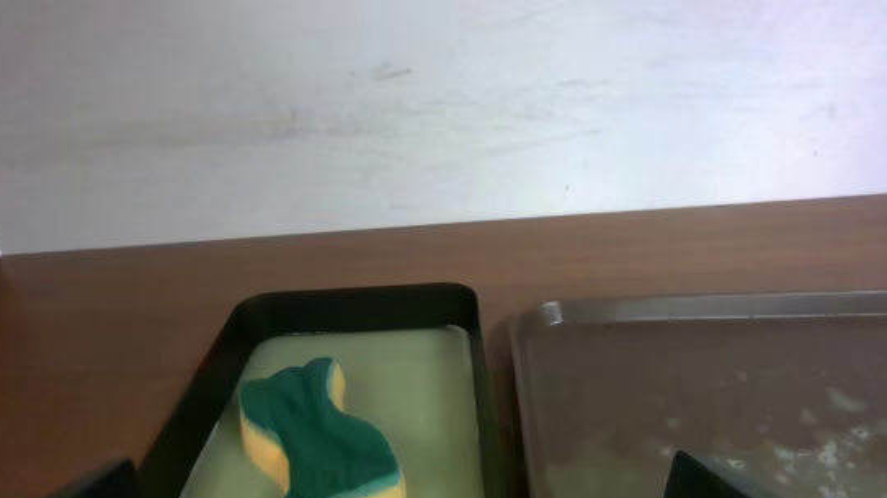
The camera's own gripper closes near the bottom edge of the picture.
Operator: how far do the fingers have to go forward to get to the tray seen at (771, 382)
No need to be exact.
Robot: roughly 0.21 meters
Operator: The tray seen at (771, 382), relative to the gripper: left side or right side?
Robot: right
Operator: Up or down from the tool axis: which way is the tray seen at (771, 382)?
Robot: down
